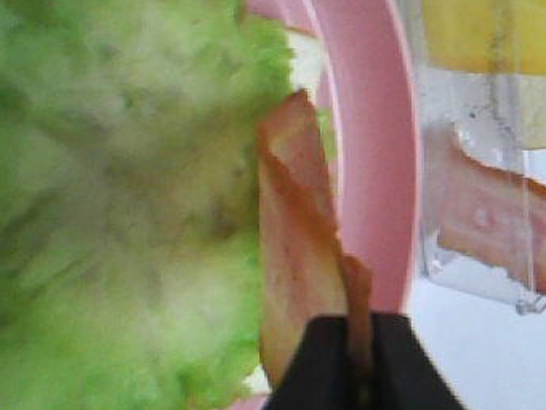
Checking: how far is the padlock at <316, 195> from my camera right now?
I can't answer that: there isn't a padlock in the photo.
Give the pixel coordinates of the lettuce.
<85, 200>
